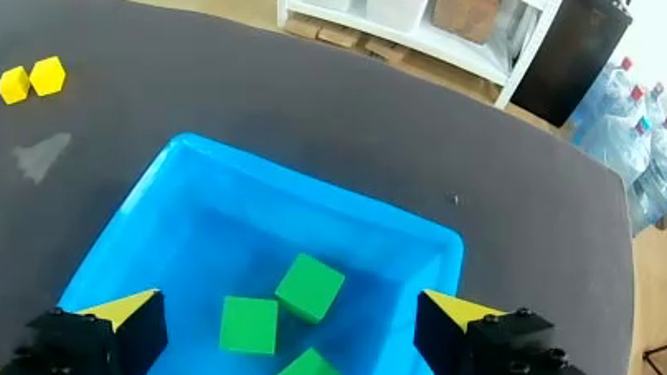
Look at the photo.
| the yellow cube located at (48,73)/the green cube located at (309,288) farther from lens | The yellow cube. |
| required jaw opening for the green cube located at (309,288) | 3 centimeters. |
| the yellow cube located at (48,73) ↔ the green cube located at (309,288) distance | 35 centimeters. |
